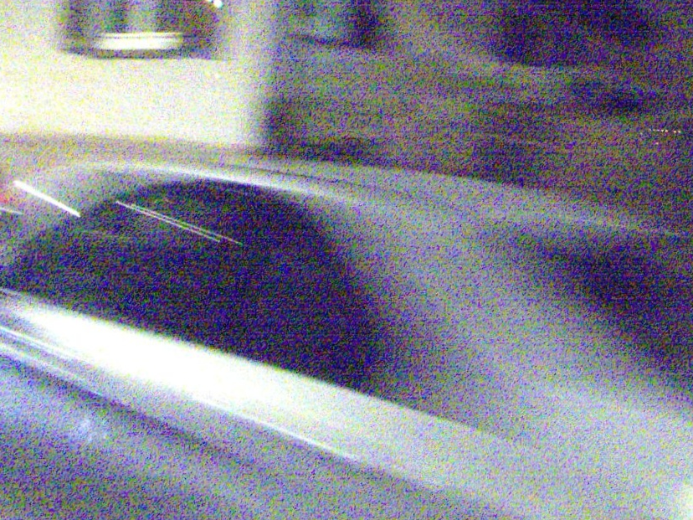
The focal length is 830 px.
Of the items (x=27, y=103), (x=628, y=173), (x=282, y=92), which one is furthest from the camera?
(x=27, y=103)

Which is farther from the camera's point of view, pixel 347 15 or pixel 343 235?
pixel 347 15

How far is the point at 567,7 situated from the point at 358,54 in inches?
167

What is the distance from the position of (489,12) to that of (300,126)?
3.83 m

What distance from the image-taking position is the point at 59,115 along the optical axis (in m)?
10.4

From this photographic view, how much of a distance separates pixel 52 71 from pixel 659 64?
991 centimetres

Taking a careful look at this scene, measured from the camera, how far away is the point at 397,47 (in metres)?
9.48

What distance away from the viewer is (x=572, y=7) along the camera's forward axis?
11814 millimetres

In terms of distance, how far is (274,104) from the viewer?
8167 mm

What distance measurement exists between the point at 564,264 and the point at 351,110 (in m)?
7.16

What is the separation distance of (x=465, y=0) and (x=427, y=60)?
1.09 meters

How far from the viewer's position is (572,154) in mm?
5917

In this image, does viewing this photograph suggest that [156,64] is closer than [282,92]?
No

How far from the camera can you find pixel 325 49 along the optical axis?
8.72 m

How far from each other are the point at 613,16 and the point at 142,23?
283 inches

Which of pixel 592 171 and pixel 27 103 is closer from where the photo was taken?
pixel 592 171

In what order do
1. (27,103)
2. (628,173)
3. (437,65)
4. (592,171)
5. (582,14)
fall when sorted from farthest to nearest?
(582,14) > (27,103) > (437,65) > (628,173) > (592,171)

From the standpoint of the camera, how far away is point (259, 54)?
814cm

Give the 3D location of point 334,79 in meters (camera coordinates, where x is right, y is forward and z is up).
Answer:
(-0.11, 8.84, 1.84)

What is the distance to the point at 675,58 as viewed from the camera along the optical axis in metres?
14.3

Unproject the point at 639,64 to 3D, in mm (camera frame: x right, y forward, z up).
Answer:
(5278, 14168, 3408)

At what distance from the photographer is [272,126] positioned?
820 cm

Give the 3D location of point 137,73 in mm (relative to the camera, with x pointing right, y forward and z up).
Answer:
(-2181, 9395, 1948)
